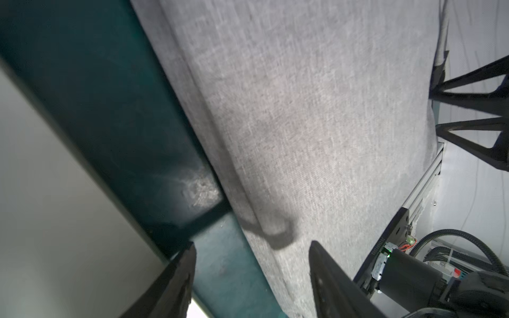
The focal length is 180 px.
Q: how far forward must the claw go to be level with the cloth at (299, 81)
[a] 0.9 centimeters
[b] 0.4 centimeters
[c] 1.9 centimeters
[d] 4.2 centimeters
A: c
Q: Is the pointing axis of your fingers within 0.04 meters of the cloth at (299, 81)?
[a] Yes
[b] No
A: b
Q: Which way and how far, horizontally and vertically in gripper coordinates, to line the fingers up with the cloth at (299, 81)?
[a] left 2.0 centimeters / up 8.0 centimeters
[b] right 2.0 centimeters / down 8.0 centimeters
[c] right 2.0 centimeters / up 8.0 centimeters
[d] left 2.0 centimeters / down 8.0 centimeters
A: c
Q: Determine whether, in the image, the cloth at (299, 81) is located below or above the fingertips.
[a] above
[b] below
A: a
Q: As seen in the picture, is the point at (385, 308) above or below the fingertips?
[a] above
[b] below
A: b
